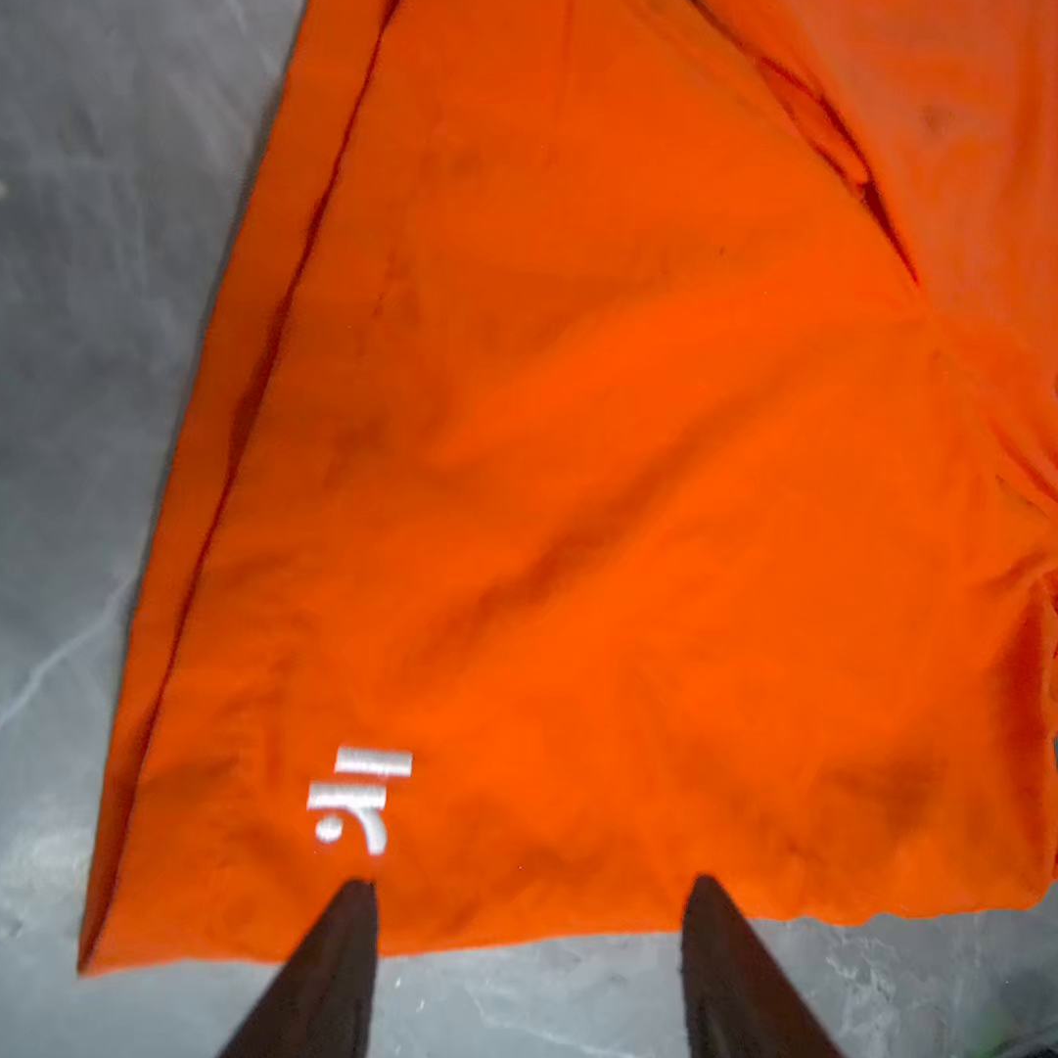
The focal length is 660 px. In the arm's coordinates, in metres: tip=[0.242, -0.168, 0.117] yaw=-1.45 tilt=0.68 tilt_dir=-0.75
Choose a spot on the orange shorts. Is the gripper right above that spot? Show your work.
Orange shorts: at (719, 307)
Where the gripper would land: (329, 719)
Offset right in the image ≈ 0.139 m
Offset up in the image ≈ 0.122 m
Image right, in the arm's axes = (cos(yaw), sin(yaw)) = (cos(-1.45), sin(-1.45)) = (0.121, -0.993)
Image up, in the arm's axes = (-sin(yaw), cos(yaw)) = (0.993, 0.121)
Move = offset right × image right + offset up × image up = 0.139 × (0.121, -0.993) + 0.122 × (0.993, 0.121) = (0.138, -0.123) m
New position = tip + move = (0.242, -0.168) + (0.138, -0.123) = (0.380, -0.291) m
Distance to move = √(0.138² + (-0.123)²) = 0.185 m
Lined up (within 0.02 m)? 0.185 ≥ 0.02, so no
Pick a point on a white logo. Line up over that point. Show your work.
White logo: at (334, 797)
Where the gripper would land: (329, 719)
Offset right in the image ≈ 0.000 m
Offset up in the image ≈ -0.021 m
Image right, in the arm's axes = (cos(yaw), sin(yaw)) = (cos(-1.45), sin(-1.45)) = (0.121, -0.993)
Image up, in the arm's axes = (-sin(yaw), cos(yaw)) = (0.993, 0.121)
Move = offset right × image right + offset up × image up = 0.000 × (0.121, -0.993) + (-0.021) × (0.993, 0.121) = (-0.021, -0.003) m
New position = tip + move = (0.242, -0.168) + (-0.021, -0.003) = (0.221, -0.171) m
Distance to move = √((-0.021)² + (-0.003)²) = 0.021 m
Already lined up (within 0.02 m)? 0.021 ≥ 0.02, so no
